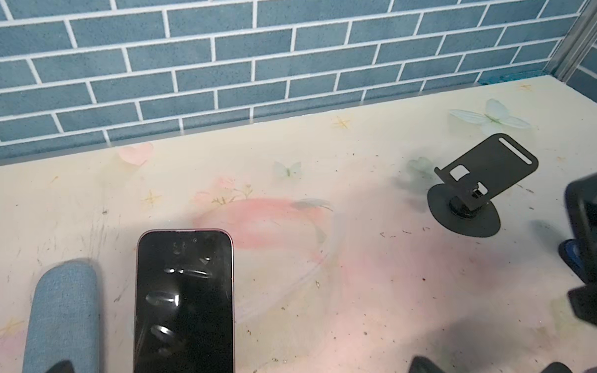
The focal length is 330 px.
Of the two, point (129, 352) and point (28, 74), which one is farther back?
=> point (28, 74)
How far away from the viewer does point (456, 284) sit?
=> 40.2 centimeters
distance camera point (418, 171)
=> 51.7 centimeters
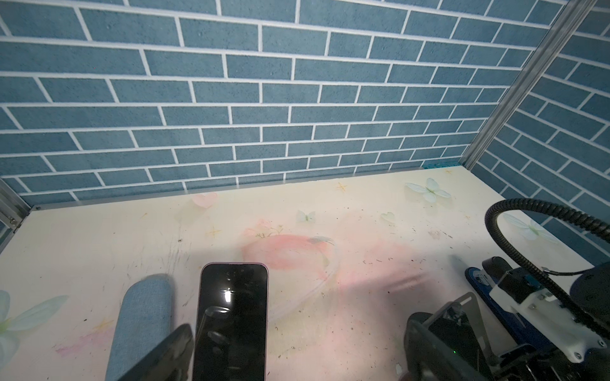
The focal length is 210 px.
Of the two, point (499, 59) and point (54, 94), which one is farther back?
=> point (499, 59)
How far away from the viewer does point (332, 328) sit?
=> 32.4 centimeters
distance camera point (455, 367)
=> 6.6 centimeters
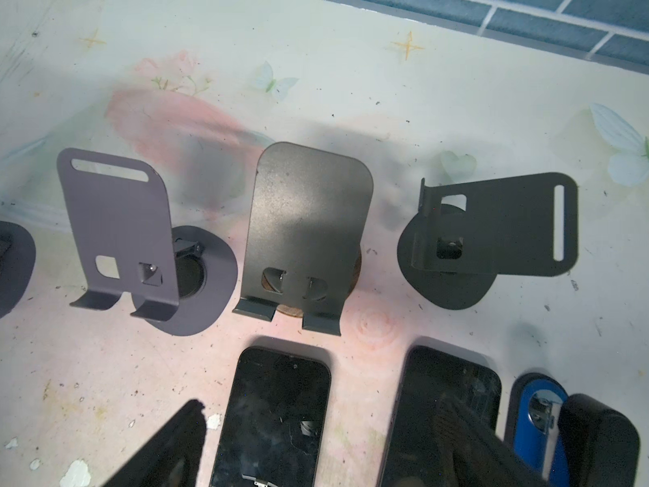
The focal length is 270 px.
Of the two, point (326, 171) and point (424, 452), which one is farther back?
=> point (424, 452)
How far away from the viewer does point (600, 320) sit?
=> 23.2 centimeters
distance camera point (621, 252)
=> 24.9 centimeters
